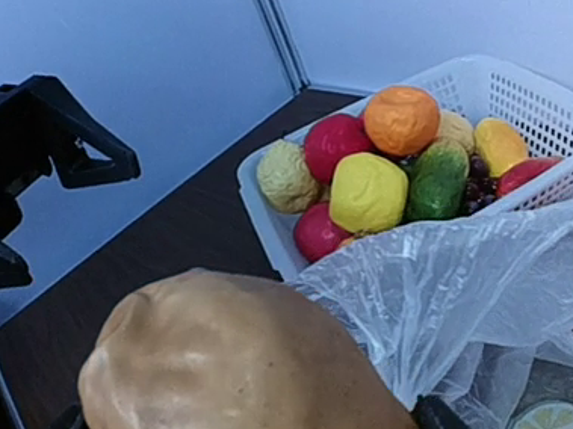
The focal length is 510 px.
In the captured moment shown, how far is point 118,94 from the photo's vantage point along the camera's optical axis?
0.77m

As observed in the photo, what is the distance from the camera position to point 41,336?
0.63 meters

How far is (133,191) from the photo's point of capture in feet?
2.70

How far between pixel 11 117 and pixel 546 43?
1.963 feet

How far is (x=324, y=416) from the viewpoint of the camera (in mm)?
76

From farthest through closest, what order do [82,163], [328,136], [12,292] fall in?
[12,292]
[328,136]
[82,163]

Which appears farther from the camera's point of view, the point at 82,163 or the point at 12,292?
the point at 12,292

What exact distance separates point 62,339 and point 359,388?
0.62m

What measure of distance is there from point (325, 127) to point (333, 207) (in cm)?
9.5

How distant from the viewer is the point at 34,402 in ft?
1.76

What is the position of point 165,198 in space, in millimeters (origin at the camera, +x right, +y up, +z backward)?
(-192, 24, -800)

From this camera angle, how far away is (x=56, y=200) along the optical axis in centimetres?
72.0

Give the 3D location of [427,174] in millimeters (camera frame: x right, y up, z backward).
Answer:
(126, 34, -449)

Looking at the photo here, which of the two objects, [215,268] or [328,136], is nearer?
[328,136]

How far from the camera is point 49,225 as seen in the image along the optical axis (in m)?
0.72

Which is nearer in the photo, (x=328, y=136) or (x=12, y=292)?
(x=328, y=136)

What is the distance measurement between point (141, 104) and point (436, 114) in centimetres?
51.0

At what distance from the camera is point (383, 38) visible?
76.9 centimetres

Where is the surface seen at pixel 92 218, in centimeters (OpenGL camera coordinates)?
(-30.3, -1.0, -76.8)

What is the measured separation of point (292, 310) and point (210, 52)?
84.0 centimetres

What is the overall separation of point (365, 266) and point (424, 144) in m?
0.29

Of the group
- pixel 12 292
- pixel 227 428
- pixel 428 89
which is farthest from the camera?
pixel 12 292

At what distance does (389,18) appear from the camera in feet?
2.40
